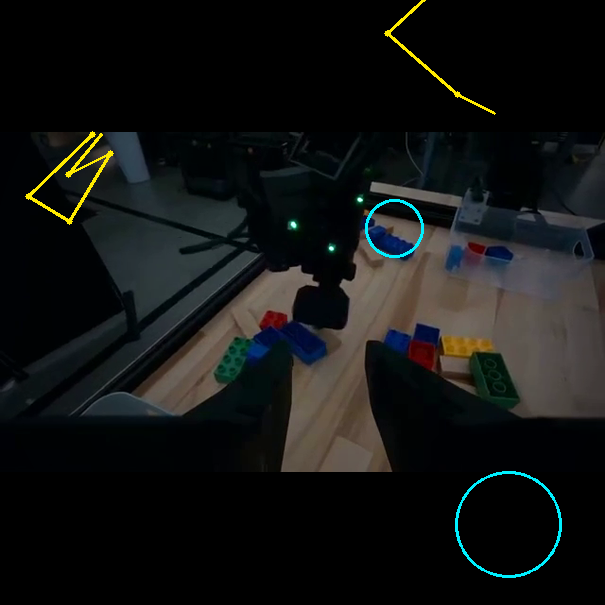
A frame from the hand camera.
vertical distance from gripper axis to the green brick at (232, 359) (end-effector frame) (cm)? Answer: 14.7 cm down
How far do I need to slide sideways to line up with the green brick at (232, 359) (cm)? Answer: 10.5 cm left
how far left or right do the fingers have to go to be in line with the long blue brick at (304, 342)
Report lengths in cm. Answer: 1.1 cm left
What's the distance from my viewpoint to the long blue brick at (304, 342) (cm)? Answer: 41.5 cm
